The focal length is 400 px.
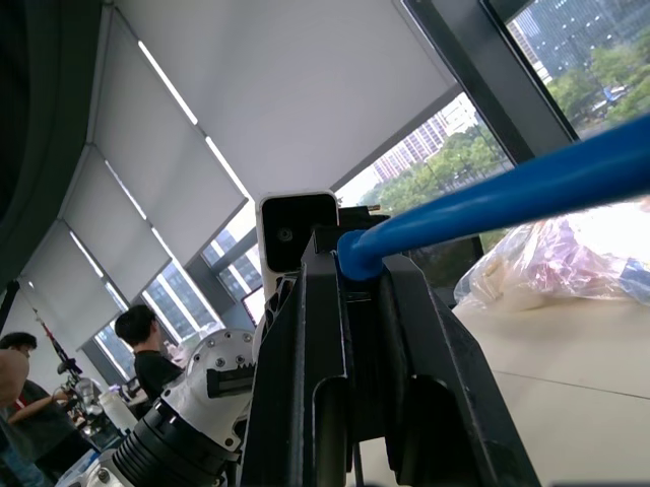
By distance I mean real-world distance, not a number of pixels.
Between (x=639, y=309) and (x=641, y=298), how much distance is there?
0.013 meters

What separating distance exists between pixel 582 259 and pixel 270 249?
41.1cm

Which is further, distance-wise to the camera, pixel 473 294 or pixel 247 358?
pixel 473 294

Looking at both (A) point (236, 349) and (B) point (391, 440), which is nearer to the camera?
(B) point (391, 440)

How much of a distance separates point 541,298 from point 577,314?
0.061 meters

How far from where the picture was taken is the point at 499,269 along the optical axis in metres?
0.568

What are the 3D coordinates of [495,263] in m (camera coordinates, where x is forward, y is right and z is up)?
(0.583, 0.256, -0.029)

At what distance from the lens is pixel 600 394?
1.091 feet

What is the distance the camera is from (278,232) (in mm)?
212

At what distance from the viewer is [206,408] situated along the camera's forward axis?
22.7 cm

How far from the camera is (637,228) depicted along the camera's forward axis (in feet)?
1.396

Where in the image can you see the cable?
(509, 191)

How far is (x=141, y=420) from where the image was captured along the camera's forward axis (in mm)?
239

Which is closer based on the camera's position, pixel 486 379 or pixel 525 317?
pixel 486 379

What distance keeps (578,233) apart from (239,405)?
0.444 m

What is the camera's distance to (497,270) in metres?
0.572

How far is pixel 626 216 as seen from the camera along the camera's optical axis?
448 mm

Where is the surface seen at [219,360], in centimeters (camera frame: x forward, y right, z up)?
(24.1, -6.0, -7.1)
